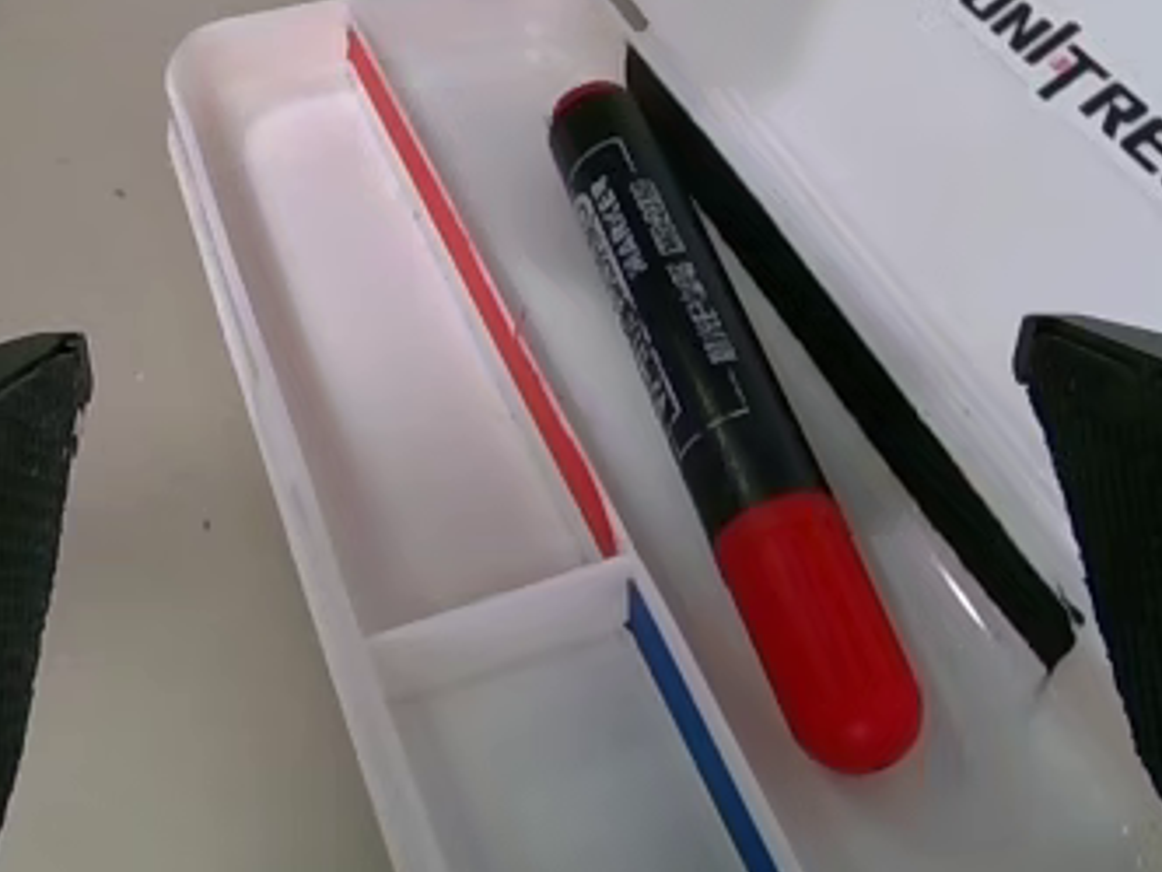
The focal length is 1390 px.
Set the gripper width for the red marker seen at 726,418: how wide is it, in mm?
17 mm

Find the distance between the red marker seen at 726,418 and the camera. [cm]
19.1 cm

